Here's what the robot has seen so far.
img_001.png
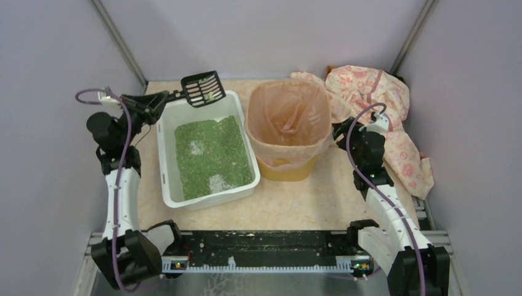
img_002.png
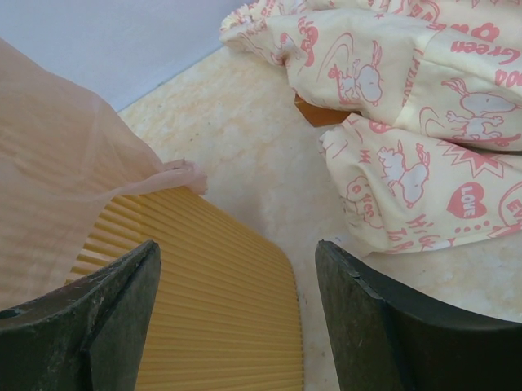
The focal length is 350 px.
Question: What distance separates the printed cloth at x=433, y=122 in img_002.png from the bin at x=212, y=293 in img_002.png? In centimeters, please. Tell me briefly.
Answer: Approximately 19 cm.

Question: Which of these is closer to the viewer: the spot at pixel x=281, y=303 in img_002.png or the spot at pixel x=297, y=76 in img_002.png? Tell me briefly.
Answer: Pretty sure it's the spot at pixel x=281, y=303 in img_002.png.

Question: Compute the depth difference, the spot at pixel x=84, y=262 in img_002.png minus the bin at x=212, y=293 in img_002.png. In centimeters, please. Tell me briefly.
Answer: -7 cm.

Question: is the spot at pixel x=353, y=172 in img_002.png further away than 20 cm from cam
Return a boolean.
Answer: True

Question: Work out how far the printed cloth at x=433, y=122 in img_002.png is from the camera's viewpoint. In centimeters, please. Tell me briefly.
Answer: It's about 26 cm away.

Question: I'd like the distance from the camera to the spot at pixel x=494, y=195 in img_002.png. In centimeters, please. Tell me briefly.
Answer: Its depth is about 23 cm.

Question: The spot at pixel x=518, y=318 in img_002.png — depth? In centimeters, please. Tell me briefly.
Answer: I'd estimate 24 cm.

